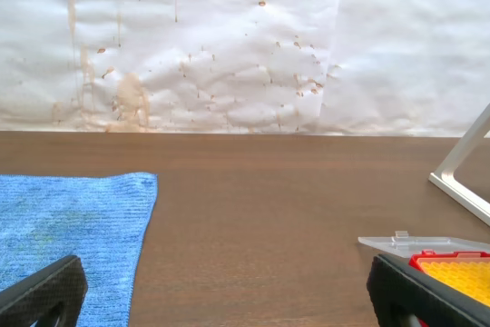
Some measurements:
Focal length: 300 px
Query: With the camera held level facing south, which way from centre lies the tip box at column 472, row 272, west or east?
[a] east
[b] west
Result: b
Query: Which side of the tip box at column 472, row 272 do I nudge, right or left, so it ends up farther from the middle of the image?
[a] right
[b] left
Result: b
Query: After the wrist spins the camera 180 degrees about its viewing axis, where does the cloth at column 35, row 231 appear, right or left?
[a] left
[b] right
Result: b
